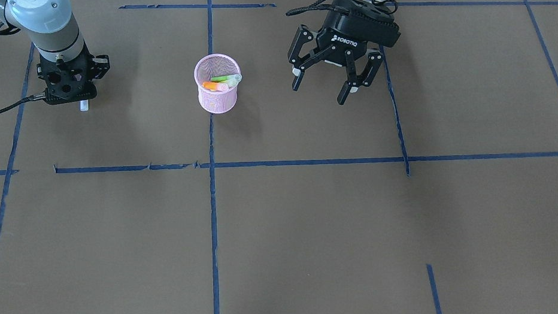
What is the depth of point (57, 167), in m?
0.819
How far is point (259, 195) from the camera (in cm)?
81.3
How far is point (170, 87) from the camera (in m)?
0.905
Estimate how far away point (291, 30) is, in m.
0.975
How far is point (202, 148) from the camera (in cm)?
84.7
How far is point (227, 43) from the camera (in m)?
0.956
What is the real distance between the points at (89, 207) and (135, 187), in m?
0.090
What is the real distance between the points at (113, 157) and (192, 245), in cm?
23.8
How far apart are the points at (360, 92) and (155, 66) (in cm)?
45.7
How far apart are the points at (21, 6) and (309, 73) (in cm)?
58.4
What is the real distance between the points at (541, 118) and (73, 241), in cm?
100.7
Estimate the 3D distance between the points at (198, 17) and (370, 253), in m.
0.633
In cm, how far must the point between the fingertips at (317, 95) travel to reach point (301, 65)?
6.7
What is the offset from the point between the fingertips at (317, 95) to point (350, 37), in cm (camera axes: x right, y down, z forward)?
3.4, -8.2, -8.4
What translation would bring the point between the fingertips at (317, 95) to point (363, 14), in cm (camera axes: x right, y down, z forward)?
3.1, -9.8, -15.7
